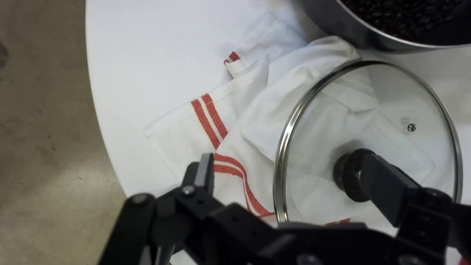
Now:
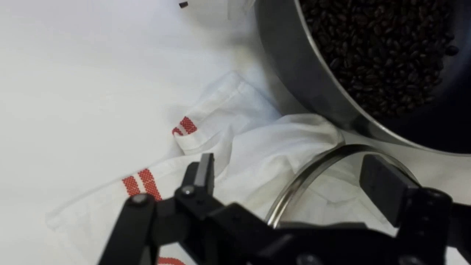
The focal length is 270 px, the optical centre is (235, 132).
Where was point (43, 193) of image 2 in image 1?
[140, 113]
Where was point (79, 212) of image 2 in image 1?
[164, 126]
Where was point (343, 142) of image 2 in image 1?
[359, 58]
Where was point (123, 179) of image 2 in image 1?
[191, 102]
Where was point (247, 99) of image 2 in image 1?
[280, 34]
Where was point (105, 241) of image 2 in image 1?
[182, 147]
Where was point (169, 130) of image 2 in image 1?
[221, 61]
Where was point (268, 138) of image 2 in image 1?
[295, 59]
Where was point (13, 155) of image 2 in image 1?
[120, 87]
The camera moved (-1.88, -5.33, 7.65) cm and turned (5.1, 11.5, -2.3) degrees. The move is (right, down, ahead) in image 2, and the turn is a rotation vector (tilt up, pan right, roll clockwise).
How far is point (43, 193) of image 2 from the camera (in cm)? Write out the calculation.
In image 1: (140, 113)
Lens distortion: small
With the camera's turn undone = (140, 113) rotated by (-5.1, -11.5, 2.3) degrees = (74, 131)
Shift in y = 131 - 193 = -62 px
Pixels from centre = 131 - 132 = -1 px
Depth = (focal length * move down - pixels from centre * move ahead) / shift = (270 * (-5.33) - (-1) * 7.65) / (-62) = (-1439.1 - (-7.65)) / (-62) = -1431.45 / (-62) = 23.1 cm
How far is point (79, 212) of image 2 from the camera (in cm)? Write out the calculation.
In image 1: (164, 126)
Lens distortion: small
With the camera's turn undone = (164, 126) rotated by (-5.1, -11.5, 2.3) degrees = (102, 146)
Shift in y = 146 - 212 = -66 px
Pixels from centre = 146 - 132 = 14 px
Depth = (focal length * move down - pixels from centre * move ahead) / shift = (270 * (-5.33) - 14 * 7.65) / (-66) = (-1439.1 - 107.1) / (-66) = -1546.2 / (-66) = 23.4 cm
